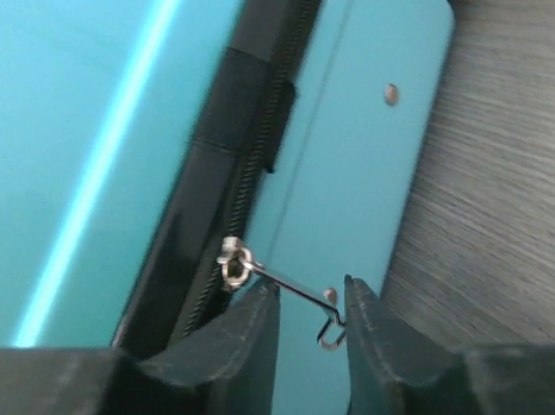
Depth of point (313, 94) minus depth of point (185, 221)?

about 3.6 cm

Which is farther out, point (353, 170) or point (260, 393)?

point (353, 170)

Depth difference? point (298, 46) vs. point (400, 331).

about 7.3 cm

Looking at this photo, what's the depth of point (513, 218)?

about 19.3 cm

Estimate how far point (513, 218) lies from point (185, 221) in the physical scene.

about 14.1 cm

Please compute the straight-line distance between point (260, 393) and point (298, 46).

about 11.3 cm

